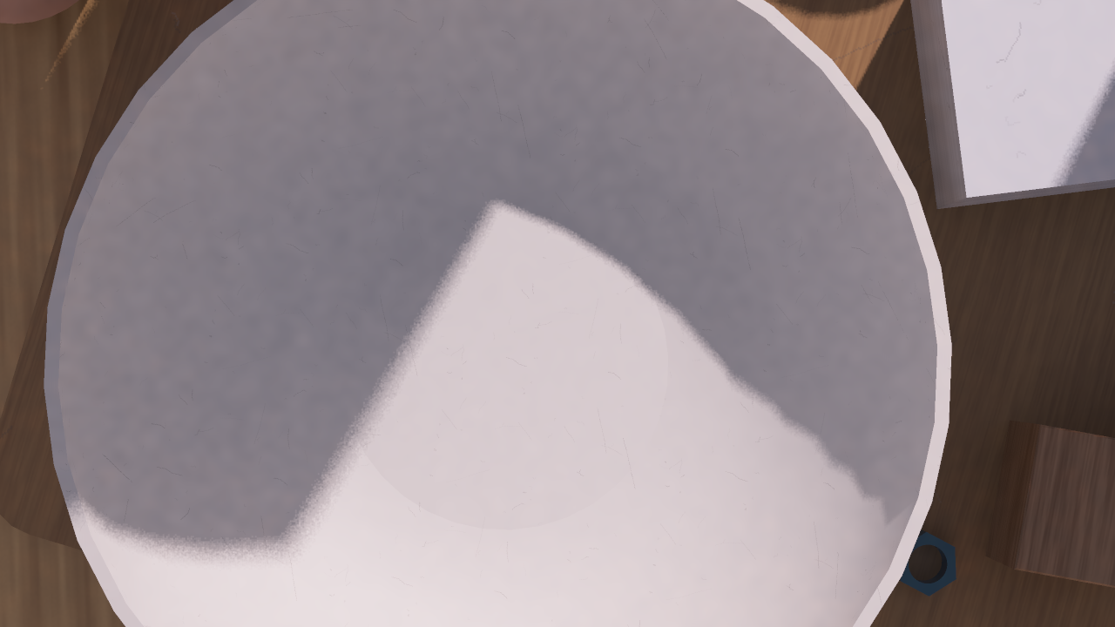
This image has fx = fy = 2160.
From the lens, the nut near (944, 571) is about 20 inches away.
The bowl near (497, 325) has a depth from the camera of 20 inches.
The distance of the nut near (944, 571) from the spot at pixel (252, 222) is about 7 inches.
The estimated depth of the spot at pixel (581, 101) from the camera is 19 inches.
